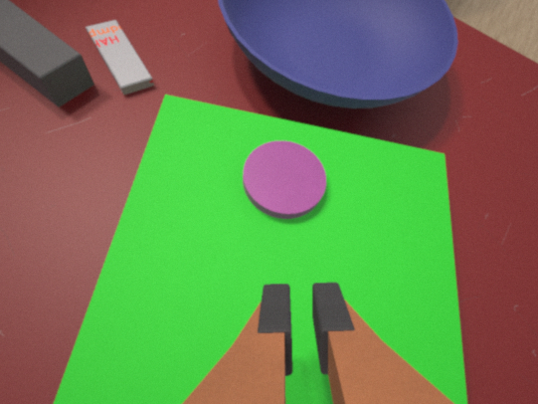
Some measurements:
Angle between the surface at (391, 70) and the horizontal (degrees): 27°
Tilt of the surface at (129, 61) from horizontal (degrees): 0°
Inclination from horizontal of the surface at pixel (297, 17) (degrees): 4°
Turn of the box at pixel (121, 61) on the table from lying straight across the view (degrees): 58°
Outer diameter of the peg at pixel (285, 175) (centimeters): 5 cm
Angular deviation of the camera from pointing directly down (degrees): 28°
